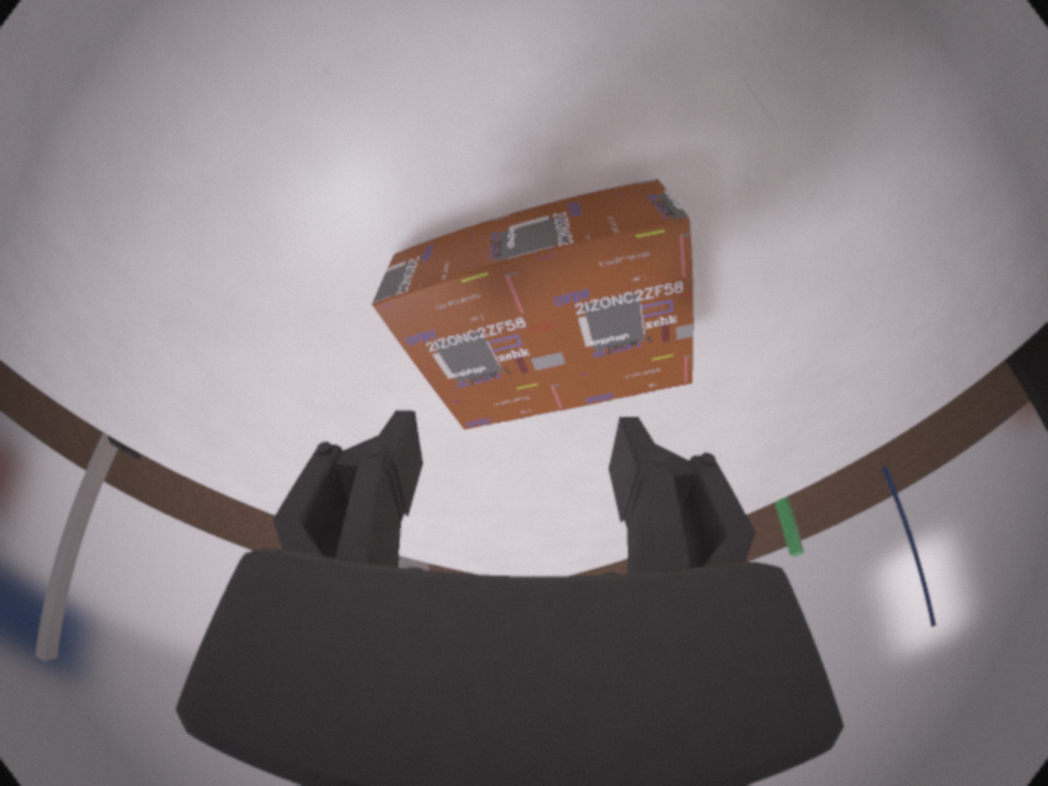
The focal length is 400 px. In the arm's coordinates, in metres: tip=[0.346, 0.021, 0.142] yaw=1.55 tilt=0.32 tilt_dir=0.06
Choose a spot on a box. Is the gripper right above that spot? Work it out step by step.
Box: at (549, 306)
Spot straight below the gripper: (516, 328)
Gap right in the image: about 0.013 m
Gap up in the image: about 0.011 m
Image right, in the arm's axes = (cos(yaw), sin(yaw)) = (cos(1.55), sin(1.55)) = (0.021, 1.000)
Image up, in the arm's axes = (-sin(yaw), cos(yaw)) = (-1.000, 0.021)
Move = gap right * image right + gap up * image up = 0.013 * (0.021, 1.000) + 0.011 * (-1.000, 0.021) = (-0.011, 0.013) m
New position = tip + move = (0.346, 0.021) + (-0.011, 0.013) = (0.335, 0.034) m
Distance to move = sqrt((-0.011)^2 + 0.013^2) = 0.017 m
Lined up (within 0.02 m)? 0.017 < 0.02, so yes
